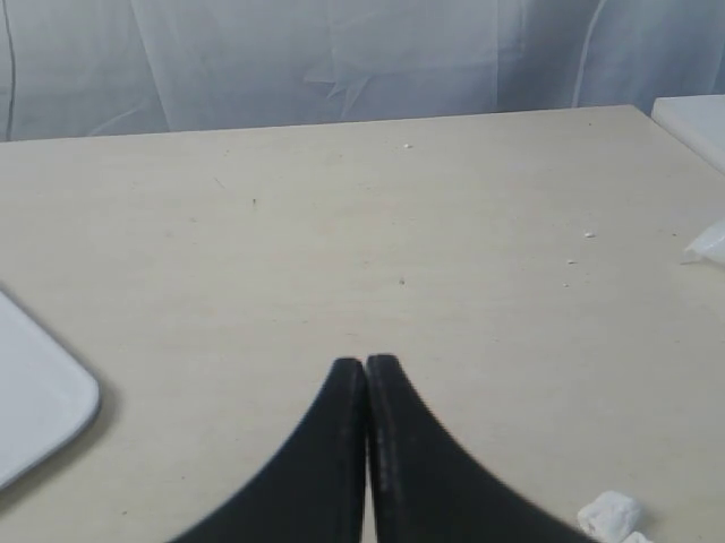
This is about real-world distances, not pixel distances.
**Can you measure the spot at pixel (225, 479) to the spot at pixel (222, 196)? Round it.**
0.30 metres

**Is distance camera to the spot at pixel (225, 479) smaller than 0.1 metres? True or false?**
False

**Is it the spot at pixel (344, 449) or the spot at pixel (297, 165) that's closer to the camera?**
The spot at pixel (344, 449)

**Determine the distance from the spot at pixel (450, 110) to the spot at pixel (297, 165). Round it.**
0.33 metres

